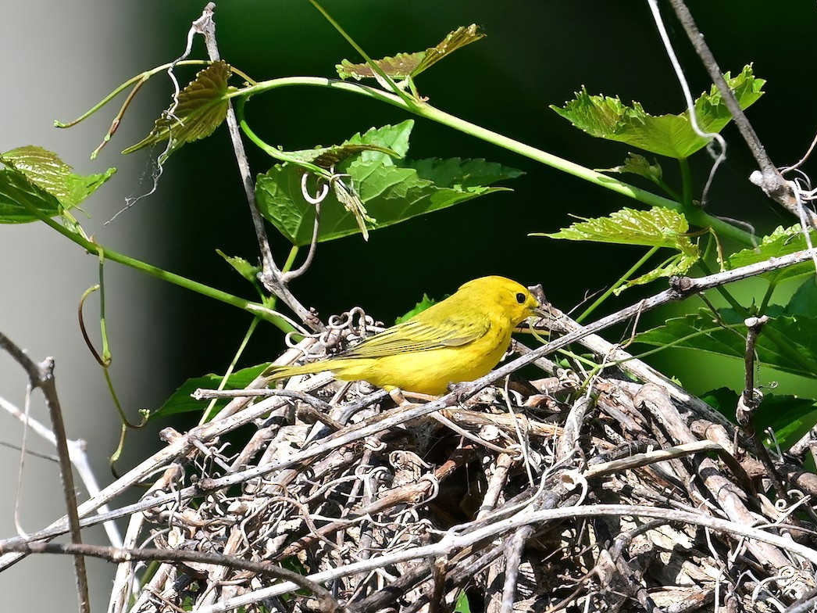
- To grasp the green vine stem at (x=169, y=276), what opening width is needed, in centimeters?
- 0.4 cm
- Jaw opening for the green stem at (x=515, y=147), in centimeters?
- 0.5 cm
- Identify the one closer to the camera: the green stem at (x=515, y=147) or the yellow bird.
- The green stem
